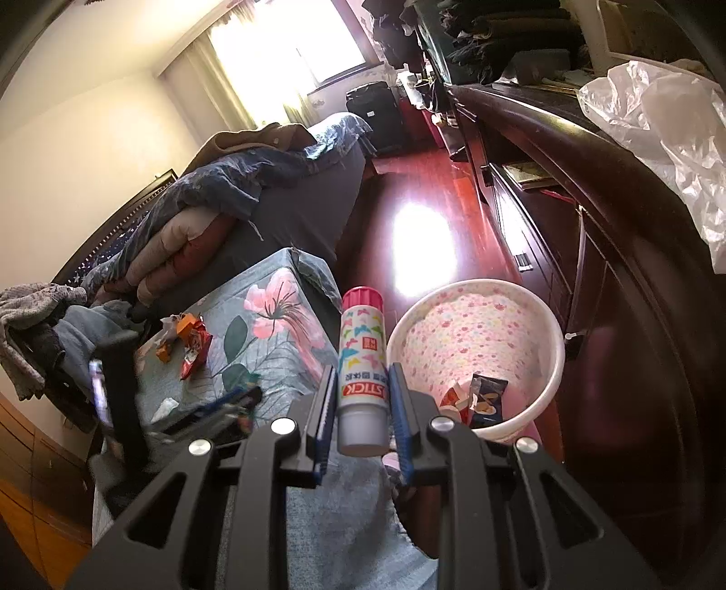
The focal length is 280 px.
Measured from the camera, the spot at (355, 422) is 9.5 centimetres away.
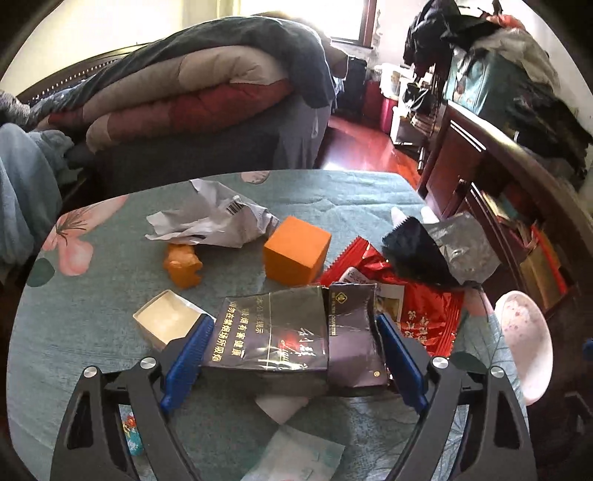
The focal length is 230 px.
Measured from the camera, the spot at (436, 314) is 13.1 centimetres away.
